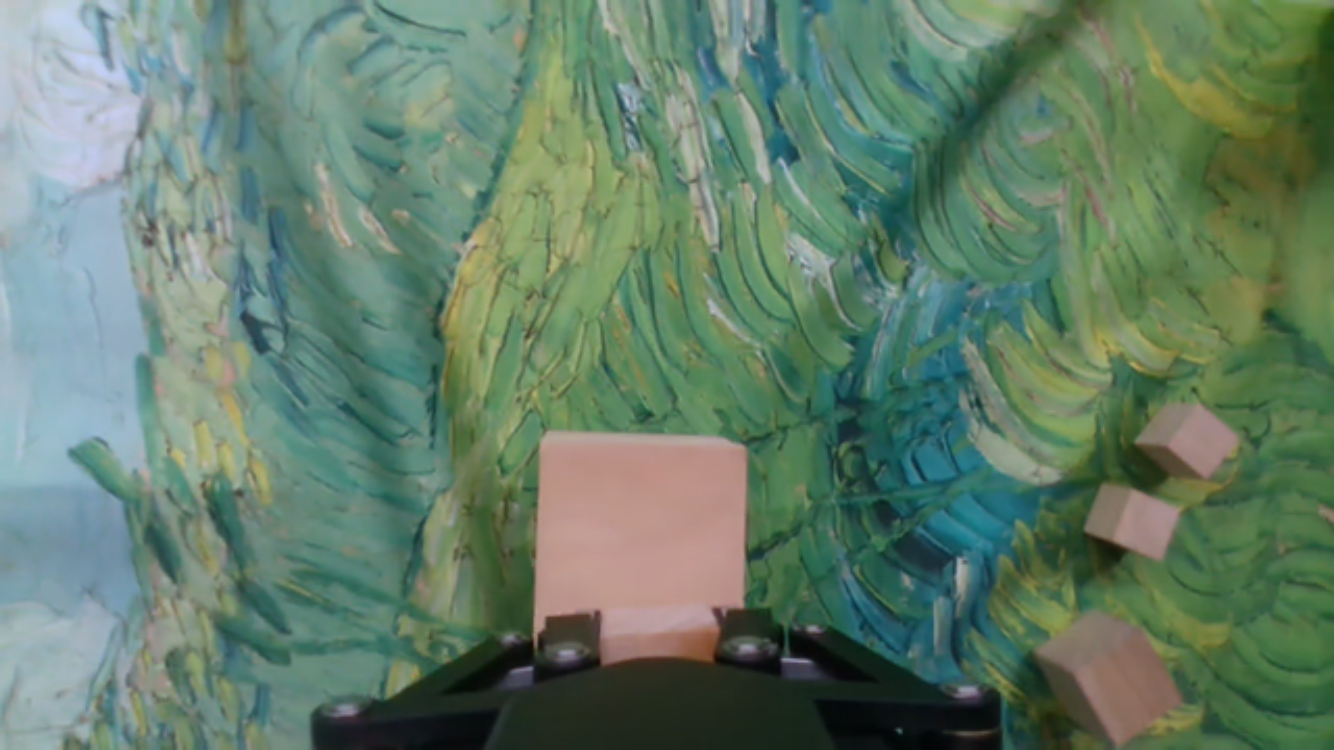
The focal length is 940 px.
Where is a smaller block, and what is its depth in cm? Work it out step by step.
Pixel: (1132, 519)
Opposite edges: (1122, 547), (1142, 495)
Apparent size = √((1142 − 1122)² + (547 − 495)²) = 56 px
Actual size ≈ 2.0 cm
Depth = focal length × actual size / apparent size = 940 × 2.0 / 56 = 33.6 cm
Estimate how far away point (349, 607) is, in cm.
31.9
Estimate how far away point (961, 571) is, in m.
0.341
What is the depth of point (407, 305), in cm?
32.1
